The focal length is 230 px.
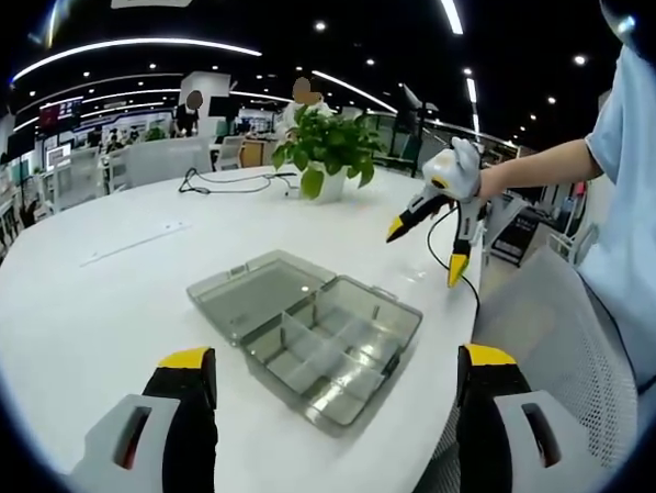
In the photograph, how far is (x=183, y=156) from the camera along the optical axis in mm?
938

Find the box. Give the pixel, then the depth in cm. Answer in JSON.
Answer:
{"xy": [351, 387], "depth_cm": 19.5}

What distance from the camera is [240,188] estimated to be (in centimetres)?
77.9

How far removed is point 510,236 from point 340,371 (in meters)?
3.062

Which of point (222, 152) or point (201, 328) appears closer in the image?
point (201, 328)

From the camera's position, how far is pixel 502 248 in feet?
7.709

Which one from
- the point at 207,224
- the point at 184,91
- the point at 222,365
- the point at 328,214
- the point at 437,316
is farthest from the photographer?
the point at 184,91

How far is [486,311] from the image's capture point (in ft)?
0.996

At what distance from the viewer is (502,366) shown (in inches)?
2.75

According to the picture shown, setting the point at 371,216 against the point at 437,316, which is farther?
the point at 371,216

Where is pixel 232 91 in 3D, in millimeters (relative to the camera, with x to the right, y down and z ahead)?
(-2352, -3737, 4336)

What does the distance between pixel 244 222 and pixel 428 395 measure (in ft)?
1.612

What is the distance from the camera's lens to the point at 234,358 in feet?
0.675

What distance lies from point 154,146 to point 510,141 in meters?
6.256

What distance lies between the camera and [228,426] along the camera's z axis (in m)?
0.138

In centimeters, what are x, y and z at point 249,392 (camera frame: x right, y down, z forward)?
(-7.3, 13.4, 17.4)

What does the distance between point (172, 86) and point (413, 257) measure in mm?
6139

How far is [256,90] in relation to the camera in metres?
4.466
